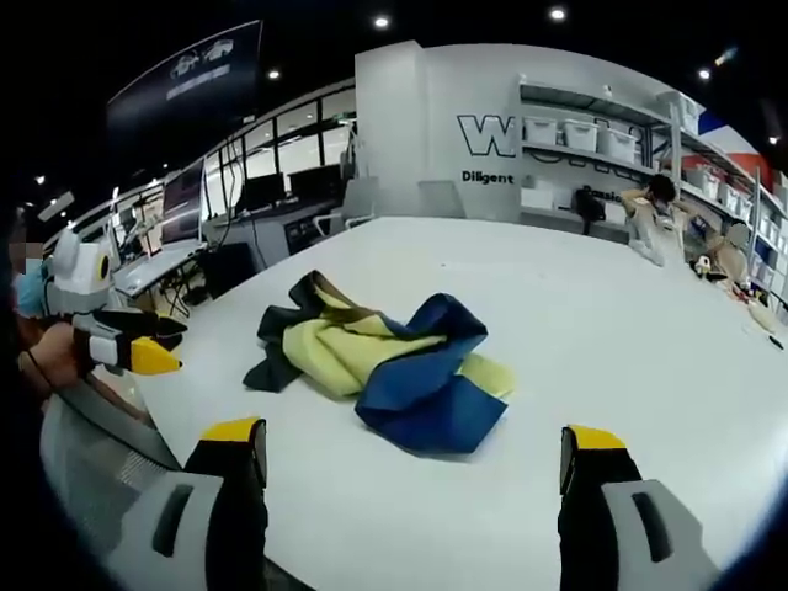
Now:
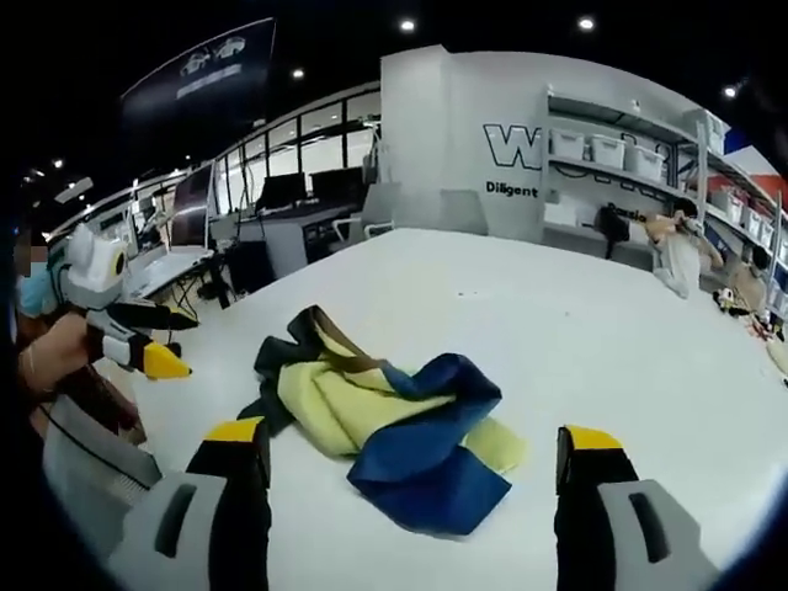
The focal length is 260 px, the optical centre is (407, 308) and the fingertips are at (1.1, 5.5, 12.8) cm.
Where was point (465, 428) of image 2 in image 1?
[459, 359]
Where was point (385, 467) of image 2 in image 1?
[389, 395]
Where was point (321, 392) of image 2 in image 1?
[325, 343]
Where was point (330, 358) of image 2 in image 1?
[330, 316]
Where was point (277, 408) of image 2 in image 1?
[283, 365]
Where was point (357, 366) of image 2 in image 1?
[356, 316]
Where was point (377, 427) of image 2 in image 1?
[379, 362]
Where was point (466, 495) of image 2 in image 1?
[465, 416]
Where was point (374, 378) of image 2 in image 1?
[373, 324]
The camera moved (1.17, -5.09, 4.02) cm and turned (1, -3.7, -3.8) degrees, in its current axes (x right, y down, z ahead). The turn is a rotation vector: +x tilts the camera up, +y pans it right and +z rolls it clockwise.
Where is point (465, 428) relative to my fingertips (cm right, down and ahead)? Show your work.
Match in image 1: (459, 359)
Lens distortion: too large to triangulate
Depth: about 21.3 cm
Right of the camera: about 5.2 cm
Down from the camera: about 10.9 cm
From the fingertips = (right, down, depth) - fingertips = (5.2, 10.9, 21.3) - (1.1, 5.5, 12.8) = (4.1, 5.4, 8.5) cm
Between the fingers? no
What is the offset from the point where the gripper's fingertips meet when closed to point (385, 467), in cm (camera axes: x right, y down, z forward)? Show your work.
Match in image 1: (389, 395)
Lens distortion: too large to triangulate
Depth: about 19.3 cm
Right of the camera: about -1.9 cm
Down from the camera: about 13.6 cm
From the fingertips = (right, down, depth) - fingertips = (-1.9, 13.6, 19.3) - (1.1, 5.5, 12.8) = (-3.0, 8.1, 6.5) cm
Between the fingers? no
